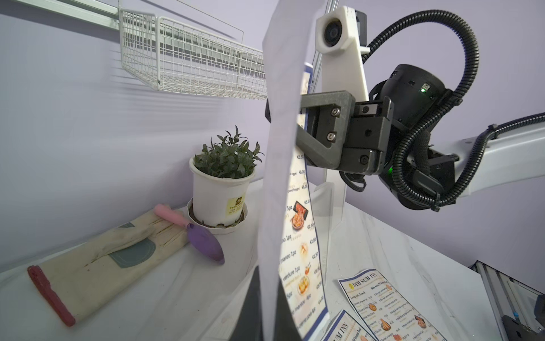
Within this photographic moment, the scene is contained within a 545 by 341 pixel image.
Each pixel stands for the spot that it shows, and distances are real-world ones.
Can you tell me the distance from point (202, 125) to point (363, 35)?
1.429 feet

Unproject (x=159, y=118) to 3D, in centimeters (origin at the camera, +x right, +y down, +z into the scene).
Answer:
(-24.8, -10.4, 43.5)

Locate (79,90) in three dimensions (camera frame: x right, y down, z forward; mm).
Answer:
(-319, -123, 322)

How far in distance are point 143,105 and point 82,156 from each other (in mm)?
140

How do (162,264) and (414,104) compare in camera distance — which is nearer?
(414,104)

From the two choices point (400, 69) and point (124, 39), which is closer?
point (400, 69)

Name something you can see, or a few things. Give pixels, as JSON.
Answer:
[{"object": "raised menu", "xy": [276, 177]}]

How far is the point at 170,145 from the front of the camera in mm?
478

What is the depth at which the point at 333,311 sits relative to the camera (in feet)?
1.213

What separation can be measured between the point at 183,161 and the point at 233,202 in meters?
0.181

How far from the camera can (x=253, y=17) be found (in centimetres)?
50.5

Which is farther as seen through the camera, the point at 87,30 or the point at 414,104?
the point at 87,30

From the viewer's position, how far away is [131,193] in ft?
1.466

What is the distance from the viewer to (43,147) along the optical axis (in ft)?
1.033

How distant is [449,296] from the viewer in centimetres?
46.0

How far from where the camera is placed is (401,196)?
24.0 cm

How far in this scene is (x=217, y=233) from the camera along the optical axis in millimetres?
473

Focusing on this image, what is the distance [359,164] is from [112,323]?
39.5cm
